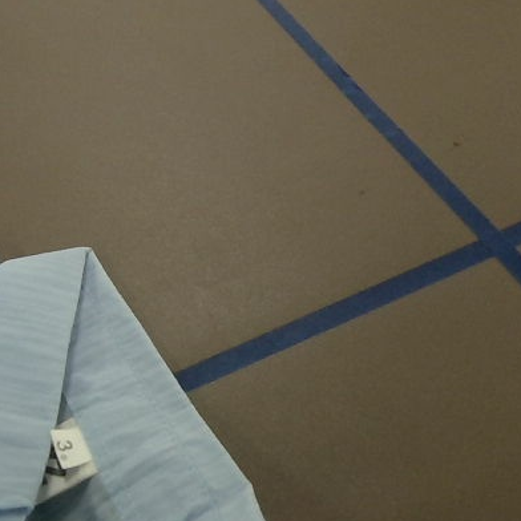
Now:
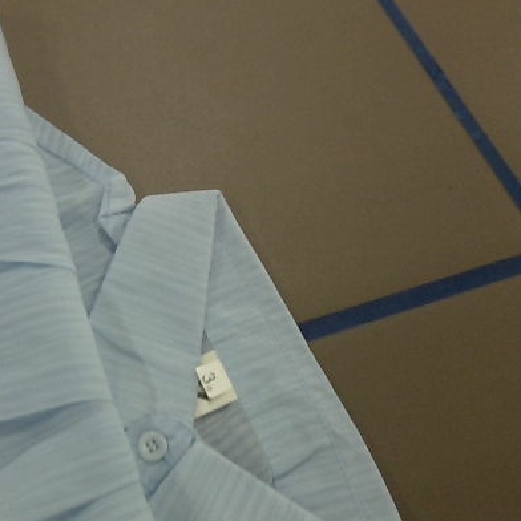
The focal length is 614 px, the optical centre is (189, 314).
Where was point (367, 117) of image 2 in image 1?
[262, 135]
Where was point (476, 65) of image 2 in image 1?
[386, 63]
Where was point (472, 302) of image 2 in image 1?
[392, 316]
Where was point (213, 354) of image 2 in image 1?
[72, 421]
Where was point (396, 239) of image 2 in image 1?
[297, 258]
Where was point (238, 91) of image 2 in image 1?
[121, 132]
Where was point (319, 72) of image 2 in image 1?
[210, 100]
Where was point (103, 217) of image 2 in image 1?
out of view
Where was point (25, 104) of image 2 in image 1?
out of view
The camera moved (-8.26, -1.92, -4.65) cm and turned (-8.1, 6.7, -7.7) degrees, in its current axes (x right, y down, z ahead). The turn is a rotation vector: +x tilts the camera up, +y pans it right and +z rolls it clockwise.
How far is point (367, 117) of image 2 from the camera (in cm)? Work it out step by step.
In image 1: (262, 135)
Lens distortion: small
Corrected for the turn = (262, 135) rotated by (8.1, -6.7, 7.7) degrees = (222, 46)
Disparity in x = 222 − 367 = -145 px
Pixels from centre = 222 − 189 = 33 px
Depth = (focal length × move right − pixels from centre × move ahead) ÷ disparity = (614 × (-8.26) − 33 × (-4.65)) ÷ (-145) = (-5071.64 − (-153.45)) ÷ (-145) = -4918.19 ÷ (-145) = 33.9 cm
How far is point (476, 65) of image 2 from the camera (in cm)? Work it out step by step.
In image 1: (386, 63)
Lens distortion: small
Corrected for the turn = (386, 63) rotated by (8.1, -6.7, 7.7) degrees = (358, -8)
Disparity in x = 358 − 476 = -118 px
Pixels from centre = 358 − 189 = 169 px
Depth = (focal length × move right − pixels from centre × move ahead) ÷ disparity = (614 × (-8.26) − 169 × (-4.65)) ÷ (-118) = (-5071.64 − (-785.85)) ÷ (-118) = -4285.79 ÷ (-118) = 36.3 cm
